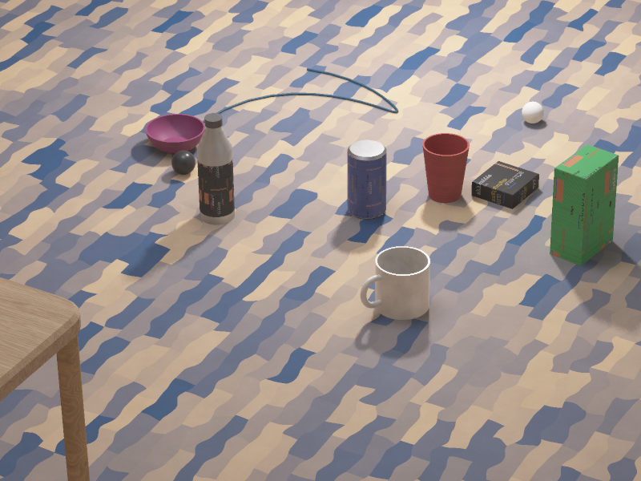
The range from the camera to the mug at column 400, row 283 is 3.39 m.
Measured point to point, the mug at column 400, row 283 and the cup at column 445, row 166 are 0.36 m apart.
From the lens, the cup at column 445, row 166 is about 3.68 m away.
The distance from the camera to the can at column 367, row 179 is 3.64 m.
The range from the camera to the box at column 505, row 184 is 3.73 m.
